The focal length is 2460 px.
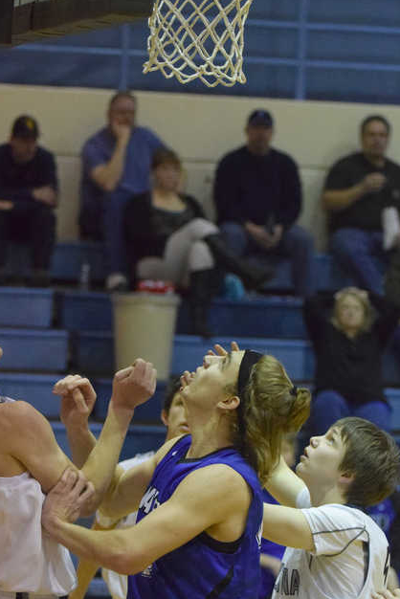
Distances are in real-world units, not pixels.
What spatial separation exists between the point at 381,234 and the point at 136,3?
13572 millimetres

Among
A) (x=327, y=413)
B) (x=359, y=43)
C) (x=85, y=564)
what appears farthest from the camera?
(x=359, y=43)

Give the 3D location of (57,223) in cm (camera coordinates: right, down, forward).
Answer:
(-122, -65, 2110)

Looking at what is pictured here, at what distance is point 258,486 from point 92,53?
51.6ft

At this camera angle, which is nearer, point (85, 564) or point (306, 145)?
point (85, 564)

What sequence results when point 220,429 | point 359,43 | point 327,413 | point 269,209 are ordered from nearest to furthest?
1. point 220,429
2. point 327,413
3. point 269,209
4. point 359,43

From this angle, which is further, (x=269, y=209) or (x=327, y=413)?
(x=269, y=209)

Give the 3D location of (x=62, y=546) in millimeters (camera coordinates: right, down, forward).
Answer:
(-377, 680, 6754)

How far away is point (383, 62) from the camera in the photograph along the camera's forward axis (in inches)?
918

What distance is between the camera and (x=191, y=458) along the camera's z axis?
6430 mm

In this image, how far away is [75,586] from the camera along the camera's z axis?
6.83 meters

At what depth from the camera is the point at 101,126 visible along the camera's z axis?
21.3 m

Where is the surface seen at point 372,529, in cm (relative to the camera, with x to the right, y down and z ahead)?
(51, 68, 732)

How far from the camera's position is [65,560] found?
6.72 meters

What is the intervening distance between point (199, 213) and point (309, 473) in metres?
11.6

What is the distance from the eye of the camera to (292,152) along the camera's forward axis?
70.9 ft

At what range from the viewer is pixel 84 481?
21.3ft

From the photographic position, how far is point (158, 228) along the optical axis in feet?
61.2

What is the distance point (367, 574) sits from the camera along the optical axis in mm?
7289

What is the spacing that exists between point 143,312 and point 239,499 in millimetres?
11298

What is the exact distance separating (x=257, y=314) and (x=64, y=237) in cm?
250

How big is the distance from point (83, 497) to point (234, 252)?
12.8 metres

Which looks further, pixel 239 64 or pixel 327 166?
pixel 327 166
